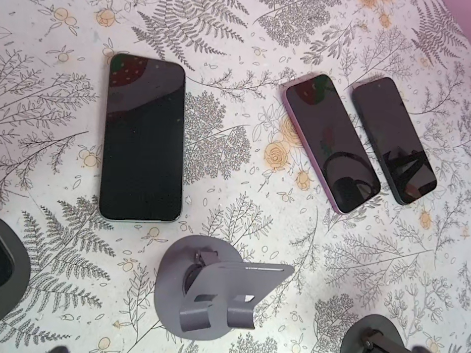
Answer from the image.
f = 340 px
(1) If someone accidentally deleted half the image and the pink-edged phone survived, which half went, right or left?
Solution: left
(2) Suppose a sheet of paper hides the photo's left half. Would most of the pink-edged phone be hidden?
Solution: no
